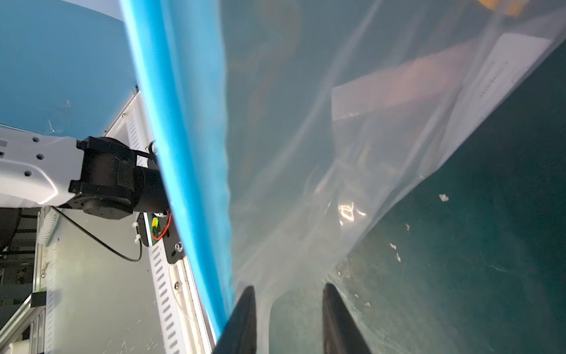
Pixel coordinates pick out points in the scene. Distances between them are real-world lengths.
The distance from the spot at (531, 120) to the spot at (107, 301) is 640mm.
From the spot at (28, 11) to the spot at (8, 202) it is 328mm.
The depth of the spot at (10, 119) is 548mm.
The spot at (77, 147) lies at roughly 289mm from the camera.
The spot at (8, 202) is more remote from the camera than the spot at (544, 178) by 125mm.
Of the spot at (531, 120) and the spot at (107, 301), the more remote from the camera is the spot at (107, 301).
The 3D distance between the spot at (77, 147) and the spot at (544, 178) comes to 440mm.
